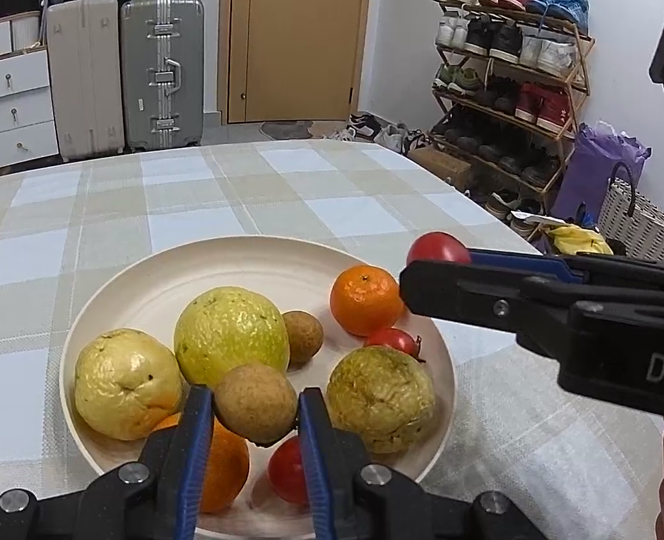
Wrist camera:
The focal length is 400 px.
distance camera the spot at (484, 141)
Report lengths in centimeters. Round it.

Roughly 187 centimeters from the viewpoint.

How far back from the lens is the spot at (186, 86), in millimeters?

Around 1638 millimeters.

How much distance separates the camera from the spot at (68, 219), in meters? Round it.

Depth: 0.35 meters.

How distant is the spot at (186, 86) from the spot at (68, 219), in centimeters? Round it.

Around 157 centimeters, point to point.

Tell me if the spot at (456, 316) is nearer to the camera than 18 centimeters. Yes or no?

yes

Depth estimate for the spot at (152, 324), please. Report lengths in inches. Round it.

Somewhere near 9 inches.

